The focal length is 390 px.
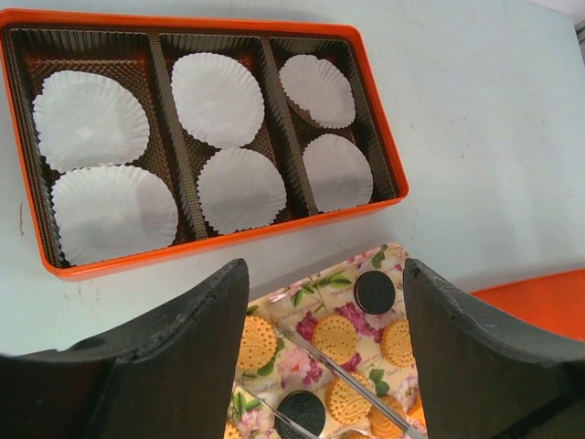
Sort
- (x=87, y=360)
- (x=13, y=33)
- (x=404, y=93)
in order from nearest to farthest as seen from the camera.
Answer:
(x=87, y=360)
(x=13, y=33)
(x=404, y=93)

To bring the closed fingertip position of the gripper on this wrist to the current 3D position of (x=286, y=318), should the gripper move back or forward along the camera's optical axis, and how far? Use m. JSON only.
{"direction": "forward", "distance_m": 0.230}

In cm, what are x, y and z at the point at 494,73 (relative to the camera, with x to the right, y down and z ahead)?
(31.6, -22.8, 58.3)

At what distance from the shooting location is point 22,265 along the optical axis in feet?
1.051

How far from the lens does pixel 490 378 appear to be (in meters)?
0.066

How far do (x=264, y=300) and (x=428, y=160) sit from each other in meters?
0.281

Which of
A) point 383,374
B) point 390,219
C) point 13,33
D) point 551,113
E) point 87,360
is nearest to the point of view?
point 87,360

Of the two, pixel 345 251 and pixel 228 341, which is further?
pixel 345 251

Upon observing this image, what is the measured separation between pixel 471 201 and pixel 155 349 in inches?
20.03

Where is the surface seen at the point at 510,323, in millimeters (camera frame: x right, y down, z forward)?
(48, 23, 81)

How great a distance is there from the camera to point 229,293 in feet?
0.399

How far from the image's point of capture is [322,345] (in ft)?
1.224

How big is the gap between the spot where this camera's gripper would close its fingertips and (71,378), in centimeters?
10.6

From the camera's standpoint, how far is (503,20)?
0.623m

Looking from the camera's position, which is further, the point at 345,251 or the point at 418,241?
the point at 418,241

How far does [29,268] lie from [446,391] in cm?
33.2

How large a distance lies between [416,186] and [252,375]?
0.290 metres

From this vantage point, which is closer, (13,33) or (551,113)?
(13,33)

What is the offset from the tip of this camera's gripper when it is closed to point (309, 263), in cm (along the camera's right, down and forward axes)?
(0.6, 2.7, 25.6)

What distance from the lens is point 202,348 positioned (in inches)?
3.83

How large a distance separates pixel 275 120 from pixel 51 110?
0.188 m

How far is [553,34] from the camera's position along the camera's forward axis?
673 millimetres

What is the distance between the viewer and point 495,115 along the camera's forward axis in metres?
0.563

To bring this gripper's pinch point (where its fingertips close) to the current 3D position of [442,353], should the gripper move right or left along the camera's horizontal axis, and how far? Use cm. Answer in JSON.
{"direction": "right", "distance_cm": 2.4}

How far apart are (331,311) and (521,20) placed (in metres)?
0.617

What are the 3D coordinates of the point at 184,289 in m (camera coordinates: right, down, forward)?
(-0.095, 0.062, 0.358)

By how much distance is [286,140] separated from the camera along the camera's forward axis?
382 mm
